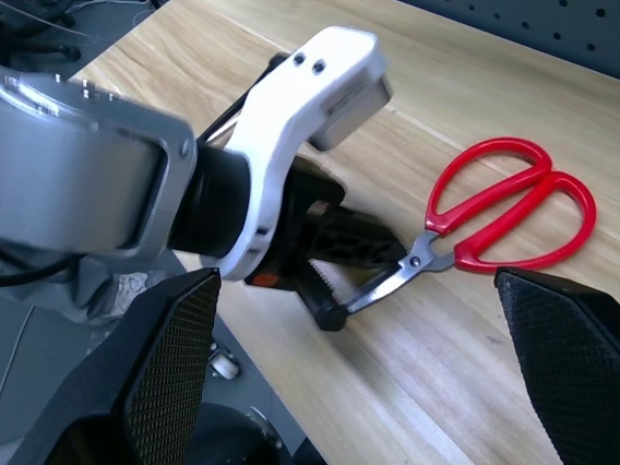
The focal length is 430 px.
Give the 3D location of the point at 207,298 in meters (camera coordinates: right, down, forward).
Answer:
(-0.023, 0.015, 0.095)

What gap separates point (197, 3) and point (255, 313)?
16.19 inches

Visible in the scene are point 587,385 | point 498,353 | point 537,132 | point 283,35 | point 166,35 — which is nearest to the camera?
point 587,385

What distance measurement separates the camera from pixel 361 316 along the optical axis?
0.250 m

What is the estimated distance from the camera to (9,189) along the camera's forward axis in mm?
126

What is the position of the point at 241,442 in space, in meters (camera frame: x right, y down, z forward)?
(-0.076, 0.234, 0.473)

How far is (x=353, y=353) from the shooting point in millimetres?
241

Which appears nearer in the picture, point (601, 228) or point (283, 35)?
point (601, 228)

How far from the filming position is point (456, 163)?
274mm

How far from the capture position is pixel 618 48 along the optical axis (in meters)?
0.262

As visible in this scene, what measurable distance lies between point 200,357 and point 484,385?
6.83 inches

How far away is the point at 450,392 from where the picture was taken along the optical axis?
21.5 centimetres

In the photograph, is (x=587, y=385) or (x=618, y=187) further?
(x=618, y=187)

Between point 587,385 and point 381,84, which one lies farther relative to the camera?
point 381,84

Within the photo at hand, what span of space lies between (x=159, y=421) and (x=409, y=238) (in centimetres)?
21.8

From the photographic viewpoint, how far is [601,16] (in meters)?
0.258

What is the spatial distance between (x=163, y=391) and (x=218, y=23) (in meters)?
0.483

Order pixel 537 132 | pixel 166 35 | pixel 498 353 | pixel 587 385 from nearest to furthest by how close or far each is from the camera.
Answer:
1. pixel 587 385
2. pixel 498 353
3. pixel 537 132
4. pixel 166 35

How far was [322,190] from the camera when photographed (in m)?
0.190

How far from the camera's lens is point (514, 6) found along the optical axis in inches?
11.83

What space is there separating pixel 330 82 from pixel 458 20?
0.820 ft

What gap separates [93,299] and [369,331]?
39.84 inches

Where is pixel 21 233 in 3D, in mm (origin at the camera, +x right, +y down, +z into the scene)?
(-88, 0, 131)
